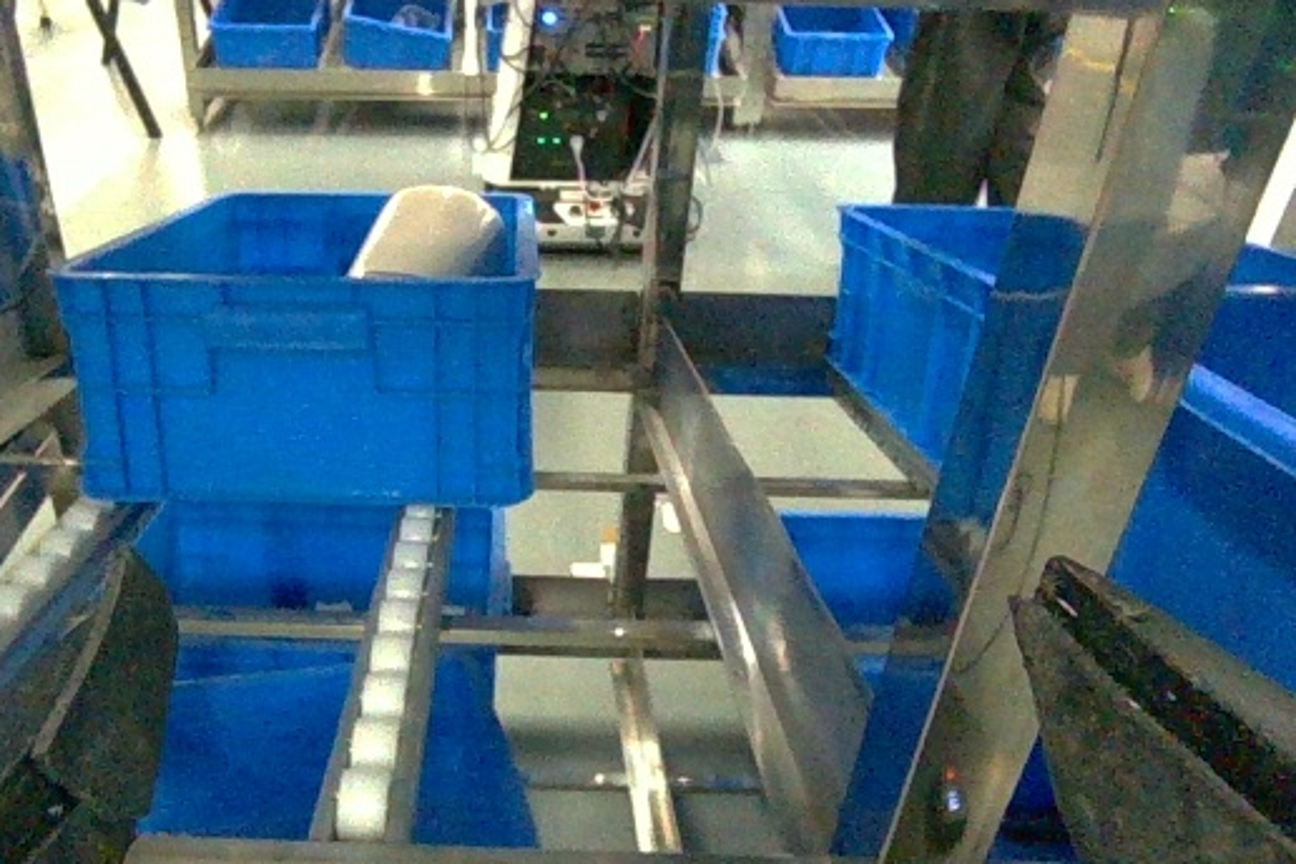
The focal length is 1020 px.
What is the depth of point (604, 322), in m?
1.071
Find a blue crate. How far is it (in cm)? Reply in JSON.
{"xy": [249, 372], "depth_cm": 65.7}
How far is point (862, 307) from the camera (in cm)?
95.6
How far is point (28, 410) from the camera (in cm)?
96.9
